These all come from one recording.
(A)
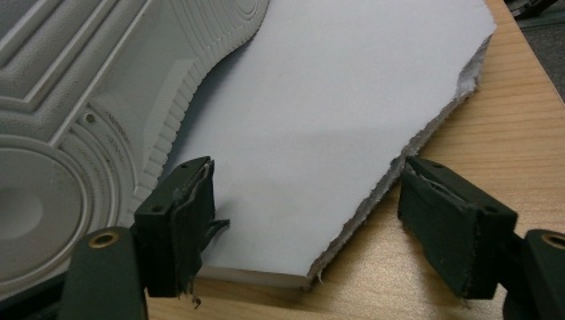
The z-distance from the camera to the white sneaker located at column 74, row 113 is 0.086 m.
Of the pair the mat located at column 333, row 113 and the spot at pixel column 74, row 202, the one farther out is the mat located at column 333, row 113.
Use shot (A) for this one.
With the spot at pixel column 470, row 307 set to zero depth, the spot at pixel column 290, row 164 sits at 0.032 m.
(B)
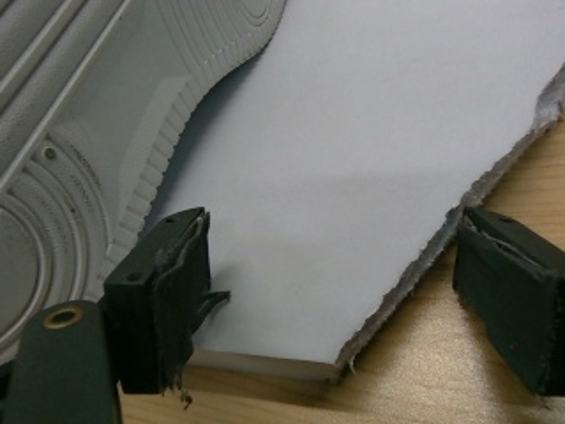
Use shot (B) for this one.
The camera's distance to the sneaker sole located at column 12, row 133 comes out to 0.087 m.
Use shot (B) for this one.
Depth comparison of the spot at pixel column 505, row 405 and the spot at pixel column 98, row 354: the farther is the spot at pixel column 505, row 405.
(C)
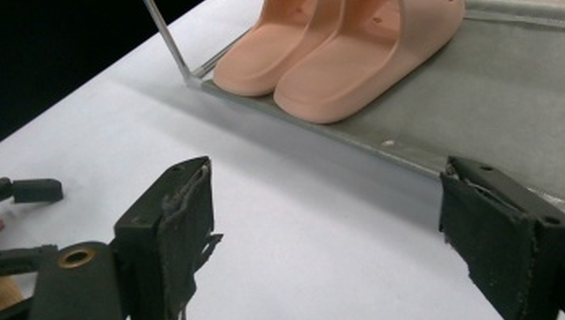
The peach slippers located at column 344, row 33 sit 0.375 m from the camera.
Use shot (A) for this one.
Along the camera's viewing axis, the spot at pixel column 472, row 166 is 0.109 m out.
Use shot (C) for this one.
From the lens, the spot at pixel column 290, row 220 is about 0.279 m away.
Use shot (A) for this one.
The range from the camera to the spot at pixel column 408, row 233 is 0.103 m.
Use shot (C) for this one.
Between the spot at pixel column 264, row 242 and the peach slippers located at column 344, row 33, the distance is 0.238 m.
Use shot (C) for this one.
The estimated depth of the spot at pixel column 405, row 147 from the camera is 0.291 m.
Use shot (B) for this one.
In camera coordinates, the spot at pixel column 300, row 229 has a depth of 0.112 m.
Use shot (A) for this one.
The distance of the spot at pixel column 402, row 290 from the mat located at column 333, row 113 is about 0.070 m.
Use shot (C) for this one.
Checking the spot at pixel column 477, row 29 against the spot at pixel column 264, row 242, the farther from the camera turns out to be the spot at pixel column 477, row 29.
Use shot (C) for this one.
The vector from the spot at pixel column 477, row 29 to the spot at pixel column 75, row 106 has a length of 0.512 m.
